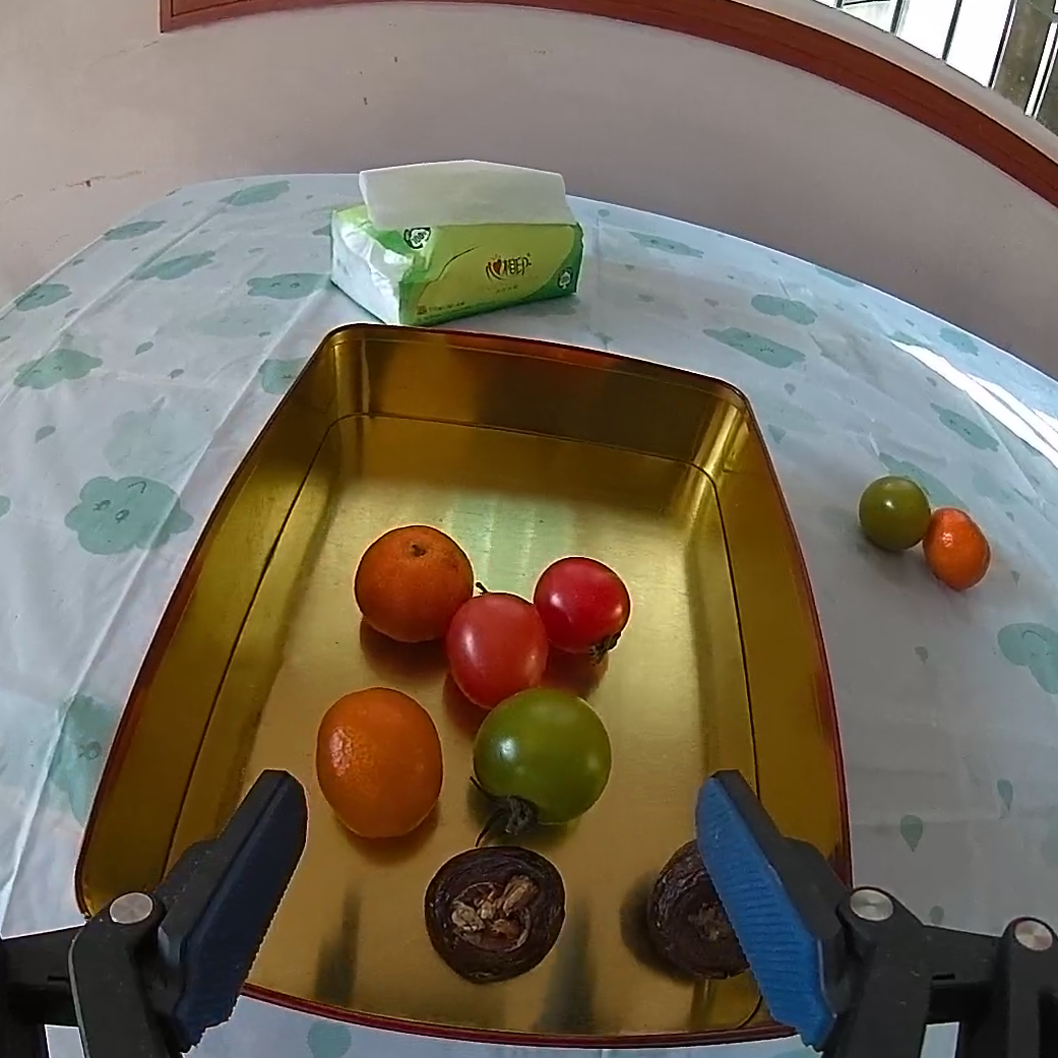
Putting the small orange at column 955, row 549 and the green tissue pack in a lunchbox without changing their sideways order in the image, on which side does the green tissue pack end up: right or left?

left

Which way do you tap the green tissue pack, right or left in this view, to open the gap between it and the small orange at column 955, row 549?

left

